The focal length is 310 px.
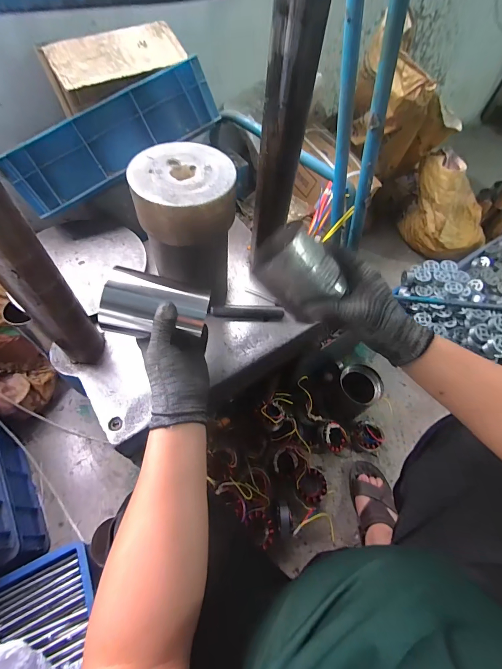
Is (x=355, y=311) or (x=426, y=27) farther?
(x=426, y=27)

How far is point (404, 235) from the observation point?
141.9 centimetres

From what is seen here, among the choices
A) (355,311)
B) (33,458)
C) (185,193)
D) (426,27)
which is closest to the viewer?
(355,311)

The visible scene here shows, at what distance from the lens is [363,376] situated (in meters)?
0.91

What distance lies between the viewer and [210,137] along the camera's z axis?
84.2cm

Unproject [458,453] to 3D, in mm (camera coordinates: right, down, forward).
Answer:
(295, 169, 453)

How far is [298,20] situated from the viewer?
34.3cm

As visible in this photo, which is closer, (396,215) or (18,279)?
(18,279)

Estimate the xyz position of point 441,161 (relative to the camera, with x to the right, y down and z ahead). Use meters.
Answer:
(0.636, -0.578, 1.048)

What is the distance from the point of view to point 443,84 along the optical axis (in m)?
1.71

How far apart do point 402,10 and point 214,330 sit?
20.97 inches

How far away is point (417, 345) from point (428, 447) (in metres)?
0.26

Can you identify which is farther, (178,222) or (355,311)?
(178,222)

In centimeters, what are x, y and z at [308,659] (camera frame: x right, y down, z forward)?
(5.5, 31.1, 30.5)

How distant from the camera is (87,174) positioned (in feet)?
2.03

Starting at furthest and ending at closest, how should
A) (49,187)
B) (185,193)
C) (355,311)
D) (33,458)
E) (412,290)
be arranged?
(412,290)
(33,458)
(49,187)
(185,193)
(355,311)

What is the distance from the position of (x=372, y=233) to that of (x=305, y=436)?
102.5 cm

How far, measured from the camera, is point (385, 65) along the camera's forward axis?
1.495 feet

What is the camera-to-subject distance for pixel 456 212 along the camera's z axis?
129.3 centimetres

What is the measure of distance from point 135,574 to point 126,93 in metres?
0.76

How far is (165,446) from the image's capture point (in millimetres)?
362

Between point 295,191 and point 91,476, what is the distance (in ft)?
3.64

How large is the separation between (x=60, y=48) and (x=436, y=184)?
44.92 inches
